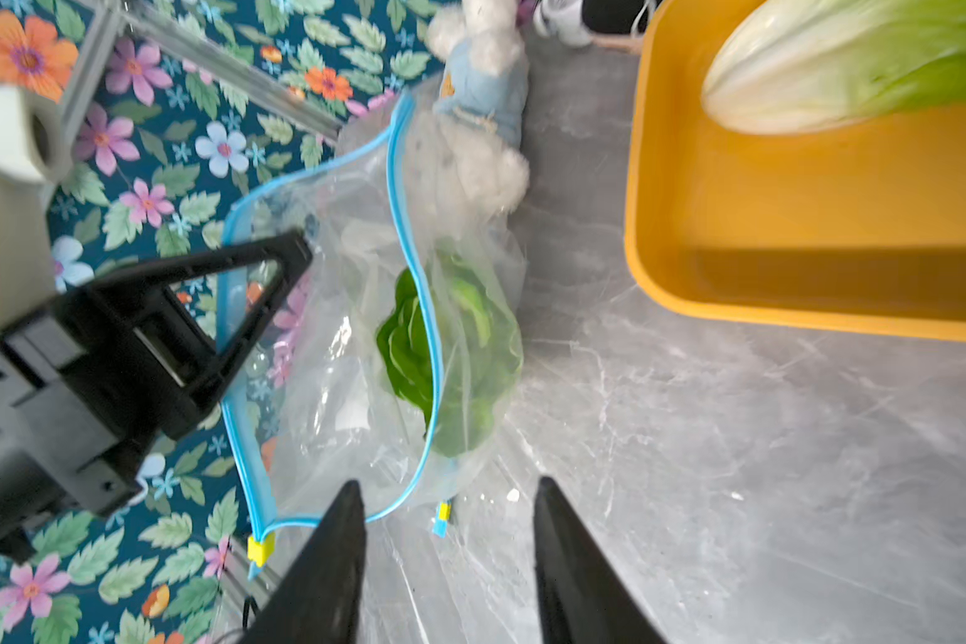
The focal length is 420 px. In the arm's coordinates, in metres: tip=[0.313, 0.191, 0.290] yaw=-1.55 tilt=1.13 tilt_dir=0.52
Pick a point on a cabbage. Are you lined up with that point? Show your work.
Cabbage: at (891, 31)
Going straight down, the gripper lands at: (745, 492)
Offset right in the image ≈ 0.136 m
Offset up in the image ≈ 0.197 m
Image right, in the arm's axes = (cos(yaw), sin(yaw)) = (cos(-1.55), sin(-1.55)) = (0.021, -1.000)
Image up, in the arm's axes = (-sin(yaw), cos(yaw)) = (1.000, 0.021)
Move = offset right × image right + offset up × image up = 0.136 × (0.021, -1.000) + 0.197 × (1.000, 0.021) = (0.200, -0.132) m
New position = tip + move = (0.313, 0.191) + (0.200, -0.132) = (0.513, 0.059) m
Length of the move = √(0.200² + (-0.132)²) = 0.240 m
Lined up (within 0.02 m)? 0.240 ≥ 0.02, so no
